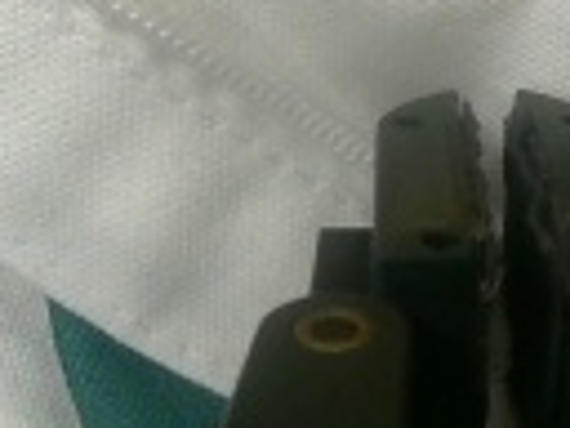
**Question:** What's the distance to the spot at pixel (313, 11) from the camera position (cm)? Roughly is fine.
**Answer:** That's 11cm.

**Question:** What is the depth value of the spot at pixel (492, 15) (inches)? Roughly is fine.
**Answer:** The spot at pixel (492, 15) sits about 4in away.

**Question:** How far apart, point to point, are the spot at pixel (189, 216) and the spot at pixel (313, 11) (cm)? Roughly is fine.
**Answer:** ~3cm

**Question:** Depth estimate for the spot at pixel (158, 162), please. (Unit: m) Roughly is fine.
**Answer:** About 0.11m from the camera.

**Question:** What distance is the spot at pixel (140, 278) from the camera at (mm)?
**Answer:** 112mm, roughly.

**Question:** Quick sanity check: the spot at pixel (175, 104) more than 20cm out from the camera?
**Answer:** nope

